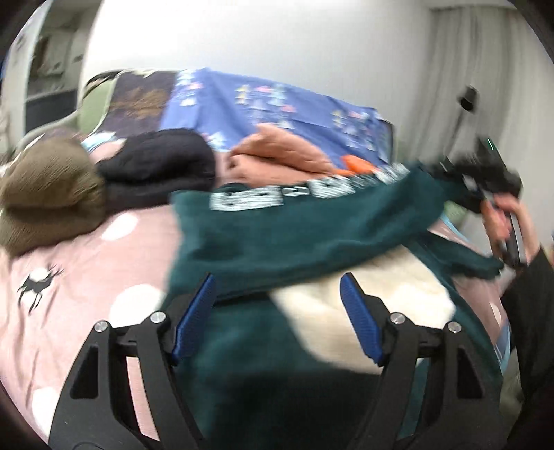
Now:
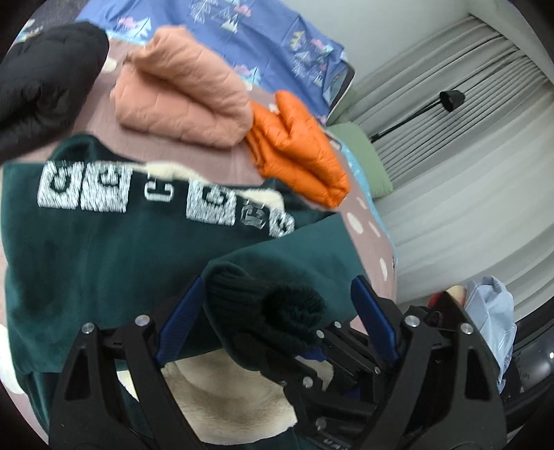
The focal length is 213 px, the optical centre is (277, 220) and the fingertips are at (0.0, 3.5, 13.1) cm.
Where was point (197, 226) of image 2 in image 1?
[328, 201]
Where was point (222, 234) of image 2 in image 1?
[346, 200]
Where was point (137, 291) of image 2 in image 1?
[298, 239]
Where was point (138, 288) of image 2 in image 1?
[299, 237]
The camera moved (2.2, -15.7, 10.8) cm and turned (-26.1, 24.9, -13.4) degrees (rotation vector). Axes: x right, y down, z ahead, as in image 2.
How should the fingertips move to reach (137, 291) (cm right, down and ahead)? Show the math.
Match in image 1: (298, 239)
Lens distortion: too large to triangulate
Depth by eye ≈ 12.7 cm
Right of the camera ≈ -10.5 cm
Down from the camera ≈ 5.3 cm
Offset = (right, down, depth) − fingertips = (-10.5, 5.3, 12.7) − (0.0, 3.5, 13.1) = (-10.5, 1.8, -0.4) cm
If I closed now, would that point be between the fingertips? no
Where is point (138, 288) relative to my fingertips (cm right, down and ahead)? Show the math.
Match in image 1: (299, 237)
Lens distortion: too large to triangulate
Depth by eye ≈ 12.8 cm
Right of the camera ≈ -10.4 cm
Down from the camera ≈ 5.0 cm
Offset = (right, down, depth) − fingertips = (-10.4, 5.0, 12.8) − (0.0, 3.5, 13.1) = (-10.4, 1.5, -0.3) cm
If I closed now, would that point be between the fingertips? no
